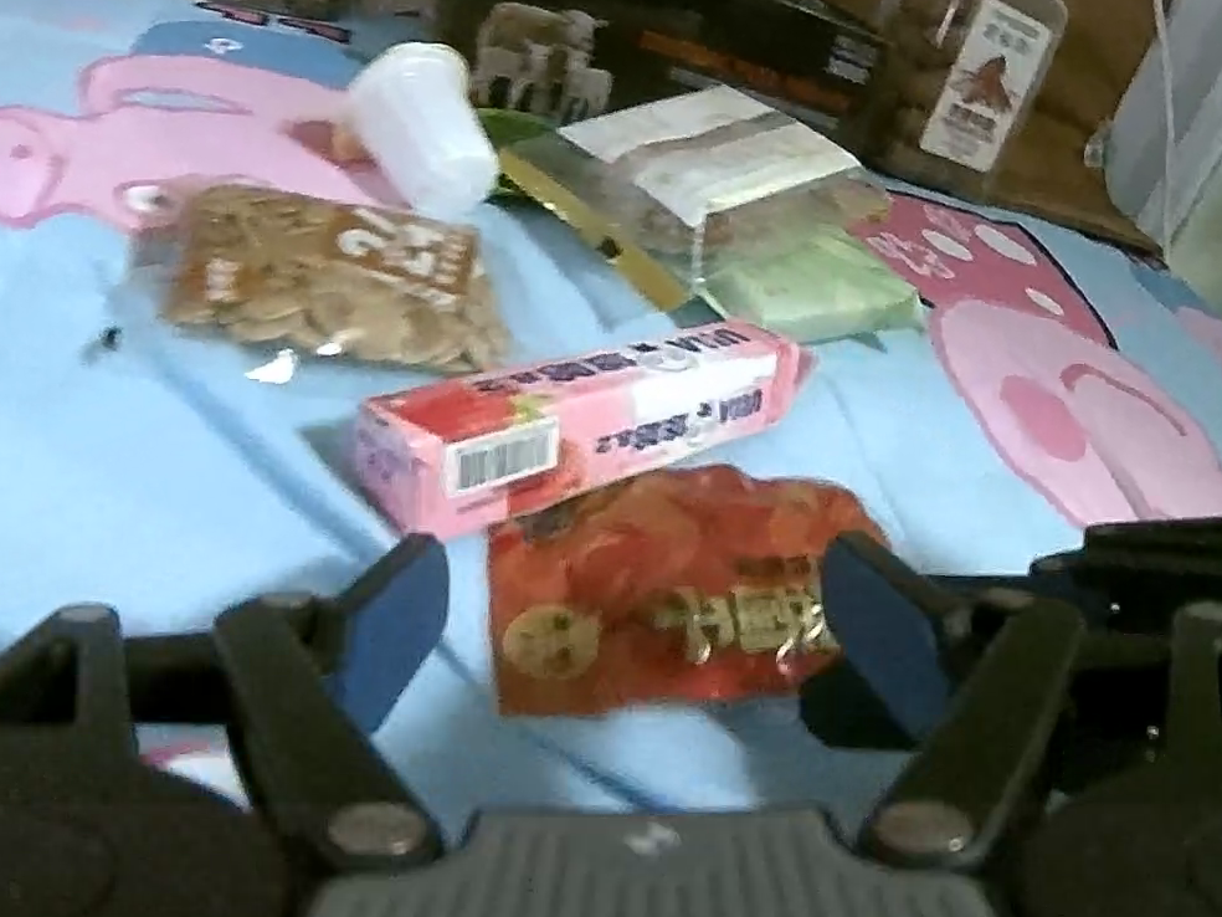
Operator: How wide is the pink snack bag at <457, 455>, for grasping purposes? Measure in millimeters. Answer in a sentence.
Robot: The pink snack bag at <457, 455> is approximately 29 mm in width.
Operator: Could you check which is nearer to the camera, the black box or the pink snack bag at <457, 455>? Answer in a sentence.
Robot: Depth-wise, of the black box and the pink snack bag at <457, 455>, the nearer is the pink snack bag.
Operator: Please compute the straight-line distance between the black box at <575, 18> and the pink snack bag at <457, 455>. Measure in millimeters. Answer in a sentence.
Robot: The black box at <575, 18> and the pink snack bag at <457, 455> are 240 mm apart.
